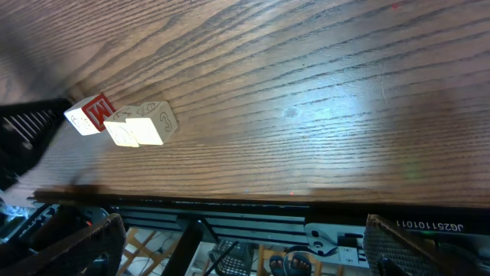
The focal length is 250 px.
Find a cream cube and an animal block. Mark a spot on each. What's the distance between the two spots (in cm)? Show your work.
Cream cube: pixel (151, 123), depth ≈ 21.7 cm
Animal block: pixel (87, 114), depth ≈ 24.0 cm
Gap across the image ≈ 7.2 cm
Depth gap = 24.0 - 21.7 = 2.3 cm
Distance = √(gap across the image² + depth gap²) = √(7.2² + 2.3²) = 7.6 cm
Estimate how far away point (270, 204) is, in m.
0.279
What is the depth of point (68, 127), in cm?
31.9
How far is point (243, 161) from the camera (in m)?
0.253
